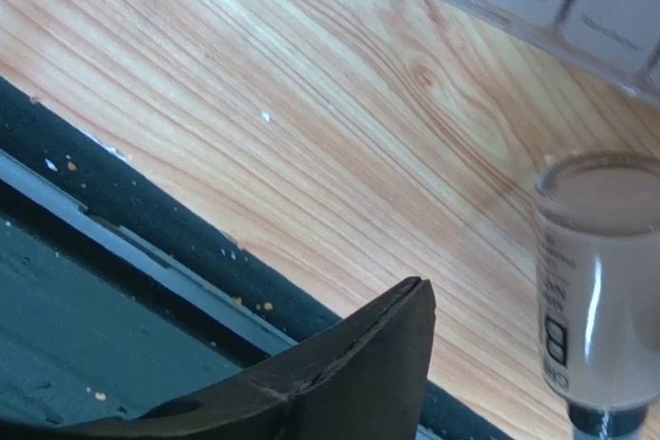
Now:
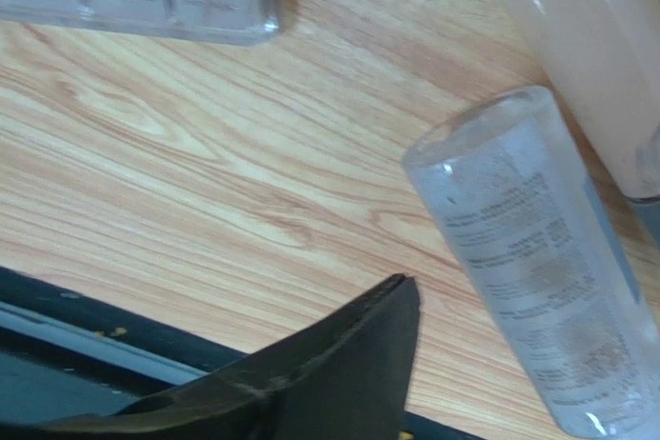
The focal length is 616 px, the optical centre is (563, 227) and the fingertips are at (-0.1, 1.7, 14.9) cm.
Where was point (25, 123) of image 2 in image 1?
[346, 91]
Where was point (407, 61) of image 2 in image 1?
out of view
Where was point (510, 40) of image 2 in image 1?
out of view
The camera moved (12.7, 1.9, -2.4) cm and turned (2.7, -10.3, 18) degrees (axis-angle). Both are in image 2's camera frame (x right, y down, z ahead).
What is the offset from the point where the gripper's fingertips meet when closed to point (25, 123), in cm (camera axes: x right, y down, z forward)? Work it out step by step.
Match in image 1: (346, 91)
Lens distortion: small
Corrected for the turn = (346, 91) rotated by (-2.7, 10.3, -18) degrees = (439, 179)
Shift in x = 439 − 25 = 414 px
Pixels from centre = 439 − 563 = -124 px
Depth = (focal length × move right − pixels from centre × move ahead) / shift = (616 × 12.7 − (-124) × (-2.4)) / 414 = (7823.2 − 297.6) / 414 = 7525.6 / 414 = 18.2 cm
Right of the camera ≈ -16.1 cm
Down from the camera ≈ -3.1 cm
Offset = (right, down, depth) − fingertips = (-16.1, -3.1, 18.2) − (-0.1, 1.7, 14.9) = (-16.0, -4.8, 3.3) cm
Between the fingers? no
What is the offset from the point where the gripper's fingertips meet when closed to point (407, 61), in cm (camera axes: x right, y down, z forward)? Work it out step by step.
Match in image 1: out of view, so can't triangulate
Estimated depth ≈ 16.6 cm
Right of the camera = (x − centre x) × depth / focal length = (407 − 563) × 16.6 / 616 = -4.2 cm
Down from the camera = (y − centre y) × depth / focal length = (61 − 227) × 16.6 / 616 = -4.5 cm
Offset = (right, down, depth) − fingertips = (-4.2, -4.5, 16.6) − (-0.1, 1.7, 14.9) = (-4.1, -6.2, 1.7) cm
Between the fingers? no
